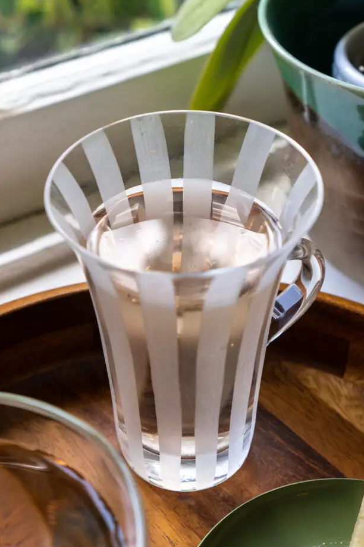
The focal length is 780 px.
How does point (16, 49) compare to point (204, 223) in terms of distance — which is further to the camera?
point (16, 49)

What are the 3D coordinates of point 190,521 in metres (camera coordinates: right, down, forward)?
(0.00, 0.12, 0.37)

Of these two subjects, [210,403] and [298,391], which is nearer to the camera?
[210,403]

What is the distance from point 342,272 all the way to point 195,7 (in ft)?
0.60

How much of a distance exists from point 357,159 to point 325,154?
23 millimetres

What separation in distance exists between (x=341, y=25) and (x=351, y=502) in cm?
31

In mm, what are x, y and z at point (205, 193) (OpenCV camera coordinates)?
(12, -40, 389)

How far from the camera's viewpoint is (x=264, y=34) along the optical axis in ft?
1.41

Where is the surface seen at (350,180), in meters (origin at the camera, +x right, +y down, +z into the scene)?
(0.09, -0.05, 0.42)

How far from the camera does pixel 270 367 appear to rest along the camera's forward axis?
44 cm

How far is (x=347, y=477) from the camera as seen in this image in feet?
1.26

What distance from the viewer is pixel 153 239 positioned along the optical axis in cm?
38

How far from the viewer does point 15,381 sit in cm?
43

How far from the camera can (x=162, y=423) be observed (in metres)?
0.36

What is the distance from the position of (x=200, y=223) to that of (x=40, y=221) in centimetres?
21

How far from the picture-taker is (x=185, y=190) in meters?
0.39

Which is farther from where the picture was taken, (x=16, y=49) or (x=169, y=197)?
(x=16, y=49)

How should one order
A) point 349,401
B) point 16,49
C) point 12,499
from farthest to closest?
point 16,49 > point 349,401 > point 12,499

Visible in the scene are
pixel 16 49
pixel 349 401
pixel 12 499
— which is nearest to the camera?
pixel 12 499

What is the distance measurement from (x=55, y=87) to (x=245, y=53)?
0.46 feet

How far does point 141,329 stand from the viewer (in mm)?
323

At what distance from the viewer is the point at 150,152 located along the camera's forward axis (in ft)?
1.25

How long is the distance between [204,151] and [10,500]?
0.61 feet
